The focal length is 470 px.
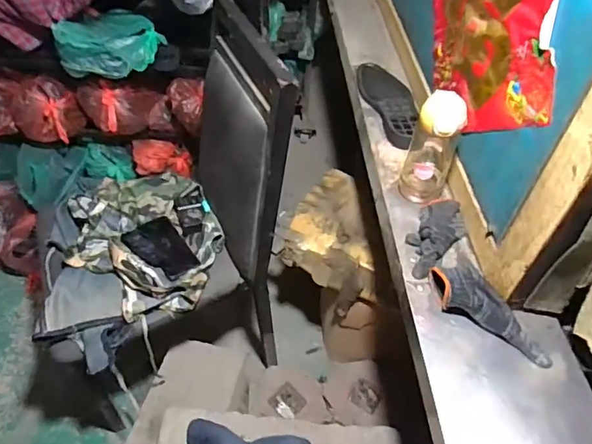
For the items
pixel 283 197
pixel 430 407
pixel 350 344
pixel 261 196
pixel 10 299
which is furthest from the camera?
pixel 283 197

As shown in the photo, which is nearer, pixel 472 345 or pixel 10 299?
pixel 472 345

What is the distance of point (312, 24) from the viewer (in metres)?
1.724

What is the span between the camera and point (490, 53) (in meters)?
0.701

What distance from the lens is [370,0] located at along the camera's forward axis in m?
1.373

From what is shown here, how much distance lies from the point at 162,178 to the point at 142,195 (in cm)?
8.9

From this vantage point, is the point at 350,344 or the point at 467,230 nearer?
the point at 467,230

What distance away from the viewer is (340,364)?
1306 mm

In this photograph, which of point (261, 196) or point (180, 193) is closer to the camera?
point (261, 196)

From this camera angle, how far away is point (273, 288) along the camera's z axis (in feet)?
5.016

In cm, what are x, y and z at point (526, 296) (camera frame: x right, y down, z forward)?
(31.3, 10.1, 65.7)

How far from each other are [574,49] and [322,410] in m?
1.005

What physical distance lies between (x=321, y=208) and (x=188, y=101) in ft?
1.624

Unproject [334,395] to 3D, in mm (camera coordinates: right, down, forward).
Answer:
(101, 460, 1260)

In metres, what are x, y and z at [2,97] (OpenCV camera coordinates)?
(-0.868, -0.369, 1.369)

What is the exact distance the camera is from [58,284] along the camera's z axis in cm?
91.7

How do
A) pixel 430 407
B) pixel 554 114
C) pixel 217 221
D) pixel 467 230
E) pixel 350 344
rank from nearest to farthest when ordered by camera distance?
1. pixel 554 114
2. pixel 430 407
3. pixel 467 230
4. pixel 217 221
5. pixel 350 344

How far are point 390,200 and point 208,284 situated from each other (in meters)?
0.424

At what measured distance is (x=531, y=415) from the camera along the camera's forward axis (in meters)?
0.605

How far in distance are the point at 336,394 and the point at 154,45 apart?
3.455 ft

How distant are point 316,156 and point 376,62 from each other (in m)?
0.937

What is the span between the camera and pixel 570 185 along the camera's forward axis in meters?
0.527

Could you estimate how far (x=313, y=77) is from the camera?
2.069 m
